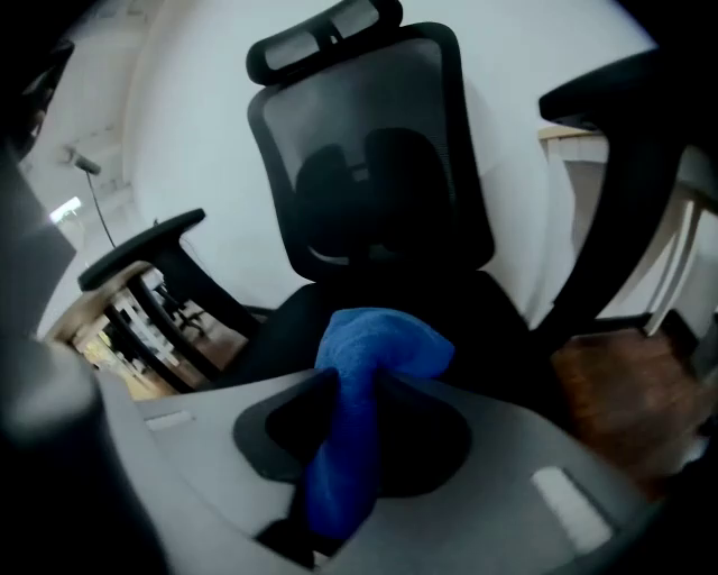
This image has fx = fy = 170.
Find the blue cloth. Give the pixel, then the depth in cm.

(x=360, y=370), 9.5cm

